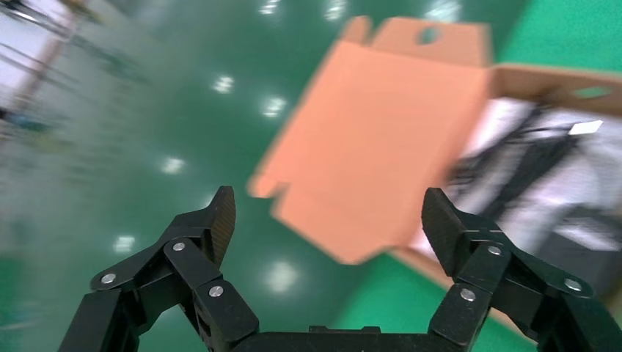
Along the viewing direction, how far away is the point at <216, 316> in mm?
78 millimetres
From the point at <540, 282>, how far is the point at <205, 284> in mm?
99 millimetres
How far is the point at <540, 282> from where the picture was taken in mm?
96 millimetres
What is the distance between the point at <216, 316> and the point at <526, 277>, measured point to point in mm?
96 millimetres
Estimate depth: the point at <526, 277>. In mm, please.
103 millimetres
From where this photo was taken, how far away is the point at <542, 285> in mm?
96 millimetres
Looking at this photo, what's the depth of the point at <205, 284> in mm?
88 millimetres
